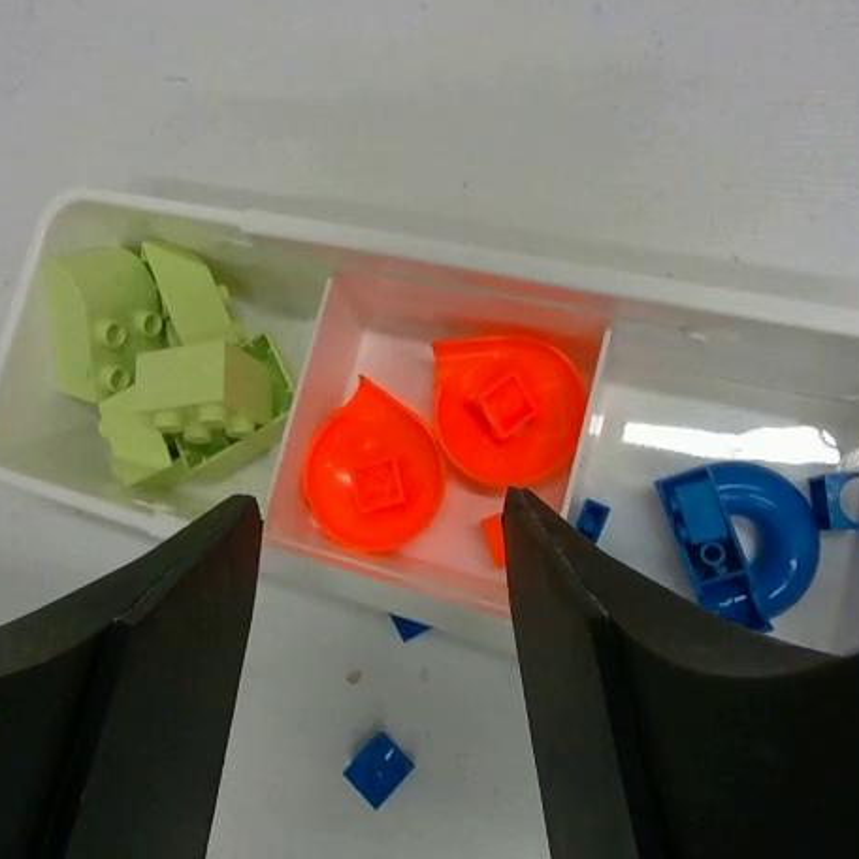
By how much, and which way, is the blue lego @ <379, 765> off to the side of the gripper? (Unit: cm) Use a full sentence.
I need to move sideways to line up with the blue lego @ <379, 765>, and the move is 0.4 centimetres left.
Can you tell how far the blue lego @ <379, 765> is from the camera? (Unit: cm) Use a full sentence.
Seen from the camera, the blue lego @ <379, 765> lies at a depth of 23.9 centimetres.
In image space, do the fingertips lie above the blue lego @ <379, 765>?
Yes.
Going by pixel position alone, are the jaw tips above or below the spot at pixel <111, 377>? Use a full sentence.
The jaw tips appear below the spot at pixel <111, 377> in the picture.
